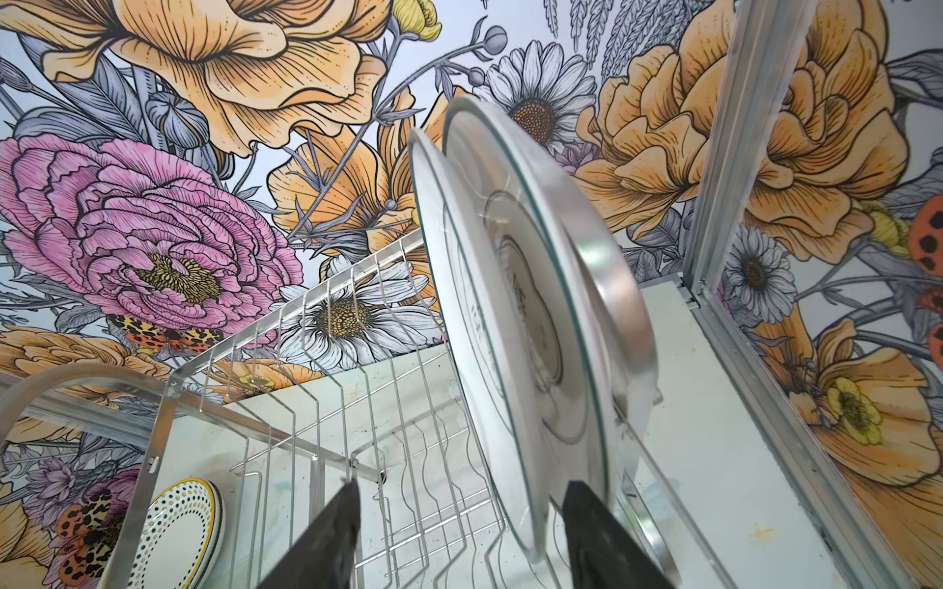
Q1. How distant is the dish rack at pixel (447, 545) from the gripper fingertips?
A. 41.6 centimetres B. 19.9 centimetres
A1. A

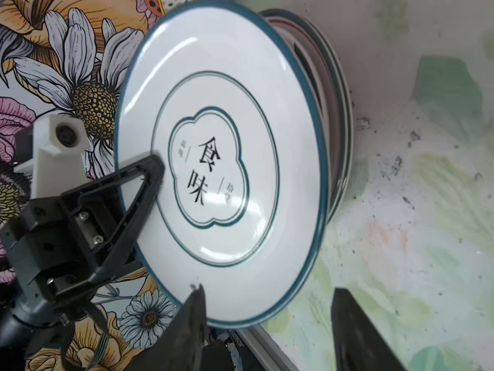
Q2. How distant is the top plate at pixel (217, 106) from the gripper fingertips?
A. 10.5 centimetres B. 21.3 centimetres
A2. A

